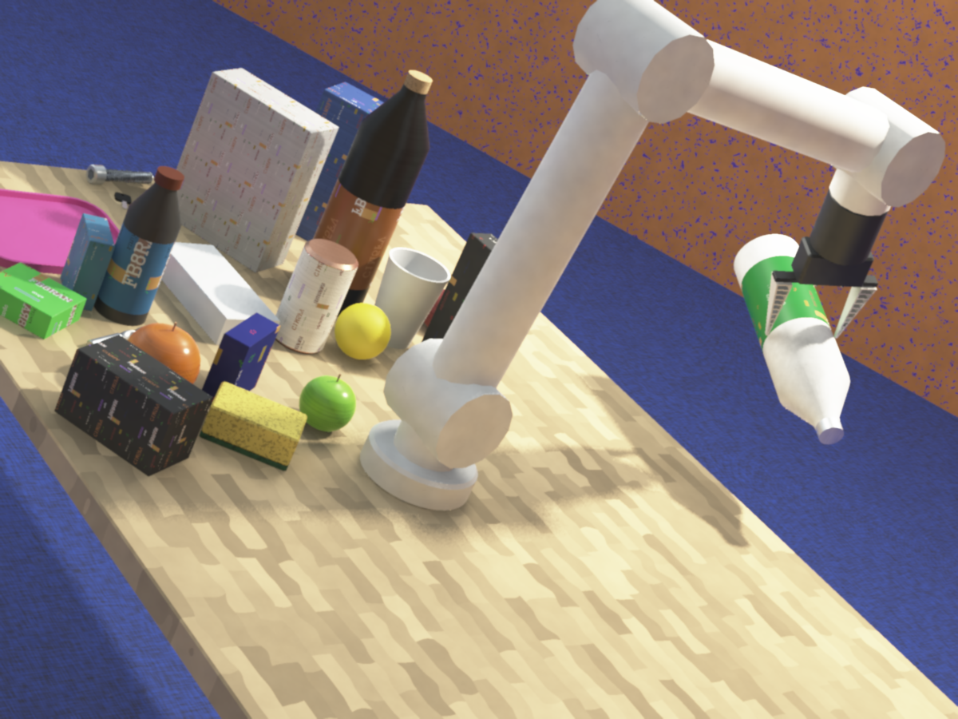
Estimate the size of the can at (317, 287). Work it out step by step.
Actual span ≈ 13.4 cm
Opposite edges: (291, 350), (336, 243)
Apparent span = √((336 − 291)² + (350 − 243)²) = 116 px
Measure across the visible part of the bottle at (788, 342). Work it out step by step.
Actual span ≈ 8.6 cm
Opposite edges: (763, 352), (830, 327)
Apparent span = √((830 − 763)² + (352 − 327)²) = 72 px
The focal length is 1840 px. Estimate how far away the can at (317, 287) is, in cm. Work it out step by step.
Depth = focal length × actual span ÷ apparent span = 1840 × 13.4 ÷ 116 = 212.6 cm
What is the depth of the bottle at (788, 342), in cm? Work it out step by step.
Depth = focal length × actual span ÷ apparent span = 1840 × 8.6 ÷ 72 = 219.8 cm
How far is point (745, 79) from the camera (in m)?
1.86
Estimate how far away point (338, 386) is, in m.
1.98
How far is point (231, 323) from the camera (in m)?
2.06
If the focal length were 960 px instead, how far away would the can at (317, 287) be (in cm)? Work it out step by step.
Depth = focal length × actual span ÷ apparent span = 960 × 13.4 ÷ 116 = 110.9 cm
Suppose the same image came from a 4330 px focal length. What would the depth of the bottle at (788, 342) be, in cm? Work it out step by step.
Depth = focal length × actual span ÷ apparent span = 4330 × 8.6 ÷ 72 = 517.2 cm
